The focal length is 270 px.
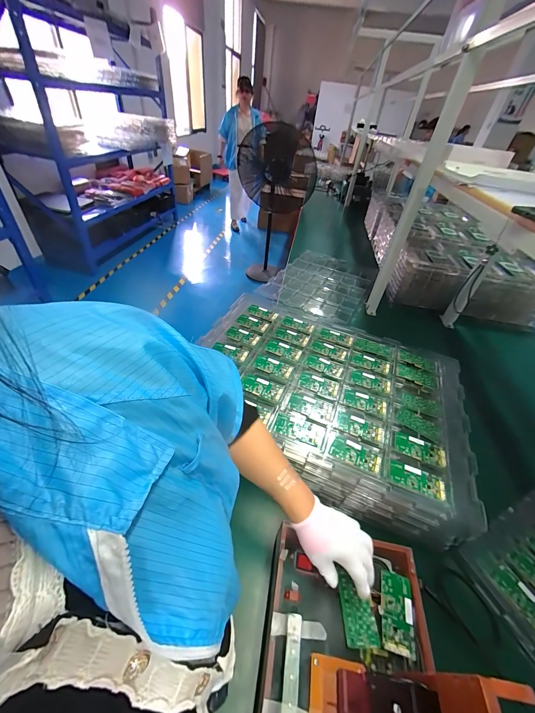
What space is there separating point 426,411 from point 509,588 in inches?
13.38

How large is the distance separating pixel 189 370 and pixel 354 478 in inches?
15.48

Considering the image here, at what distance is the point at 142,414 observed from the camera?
201mm

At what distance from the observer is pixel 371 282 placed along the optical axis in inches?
54.06

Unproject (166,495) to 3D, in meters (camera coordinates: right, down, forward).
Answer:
(-0.076, 0.105, 0.206)

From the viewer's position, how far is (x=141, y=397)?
7.99 inches

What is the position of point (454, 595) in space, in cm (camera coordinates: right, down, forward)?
(35.7, 45.5, 52.1)

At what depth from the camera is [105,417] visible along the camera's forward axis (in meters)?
0.176

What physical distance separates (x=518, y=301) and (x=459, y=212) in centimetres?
97.4

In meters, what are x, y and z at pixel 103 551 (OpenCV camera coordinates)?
(-0.088, 0.104, 0.147)

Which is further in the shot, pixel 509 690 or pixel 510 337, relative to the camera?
pixel 510 337

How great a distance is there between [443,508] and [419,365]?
0.365 metres

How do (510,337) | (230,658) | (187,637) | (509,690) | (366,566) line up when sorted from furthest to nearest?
(510,337) → (366,566) → (230,658) → (509,690) → (187,637)

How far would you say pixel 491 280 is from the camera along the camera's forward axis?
110.1 cm

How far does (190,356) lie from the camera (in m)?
0.272

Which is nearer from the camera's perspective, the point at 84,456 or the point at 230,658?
the point at 84,456

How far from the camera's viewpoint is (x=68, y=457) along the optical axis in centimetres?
15.1

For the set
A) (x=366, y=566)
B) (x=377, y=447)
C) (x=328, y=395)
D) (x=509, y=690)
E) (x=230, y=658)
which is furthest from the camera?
(x=328, y=395)

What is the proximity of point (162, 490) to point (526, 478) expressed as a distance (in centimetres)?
87.6

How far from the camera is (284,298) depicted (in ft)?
4.025

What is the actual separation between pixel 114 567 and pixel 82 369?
0.116 metres

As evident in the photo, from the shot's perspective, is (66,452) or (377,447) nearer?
(66,452)

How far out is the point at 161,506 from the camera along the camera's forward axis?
20.1cm
